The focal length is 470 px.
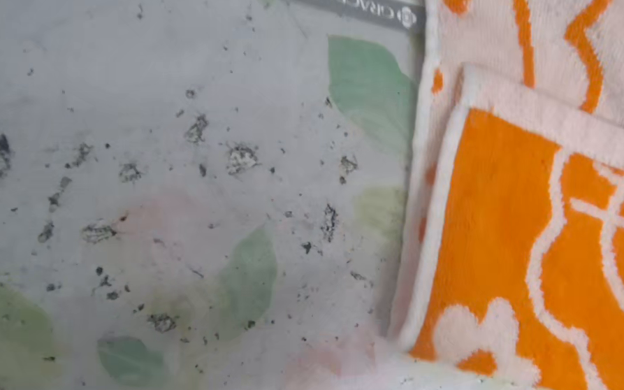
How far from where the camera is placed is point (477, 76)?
18.7cm

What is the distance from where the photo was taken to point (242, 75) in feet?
0.578

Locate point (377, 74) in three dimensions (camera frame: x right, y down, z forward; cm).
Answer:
(2.7, -4.2, 18.3)

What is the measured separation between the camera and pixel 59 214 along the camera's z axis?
16.4 cm

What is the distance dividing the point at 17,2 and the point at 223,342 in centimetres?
11.4

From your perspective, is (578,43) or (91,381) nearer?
(91,381)

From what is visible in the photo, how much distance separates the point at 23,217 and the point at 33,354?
0.126ft

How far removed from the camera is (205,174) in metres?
0.171

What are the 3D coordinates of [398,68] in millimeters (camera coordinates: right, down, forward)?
(35, -45, 185)

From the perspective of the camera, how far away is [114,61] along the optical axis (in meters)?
0.171

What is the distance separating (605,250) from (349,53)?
0.132 metres

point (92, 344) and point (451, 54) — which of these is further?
point (451, 54)

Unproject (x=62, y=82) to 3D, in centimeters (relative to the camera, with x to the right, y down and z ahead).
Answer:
(-7.3, -3.1, 16.9)

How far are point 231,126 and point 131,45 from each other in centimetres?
3.7

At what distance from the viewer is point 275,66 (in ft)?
0.584

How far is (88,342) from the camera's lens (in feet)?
0.525

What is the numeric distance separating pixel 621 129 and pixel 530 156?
0.173 feet

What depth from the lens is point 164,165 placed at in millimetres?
169

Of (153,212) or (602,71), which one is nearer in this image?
(153,212)

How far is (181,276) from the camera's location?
0.166 m

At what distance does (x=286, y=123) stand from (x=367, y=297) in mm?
65
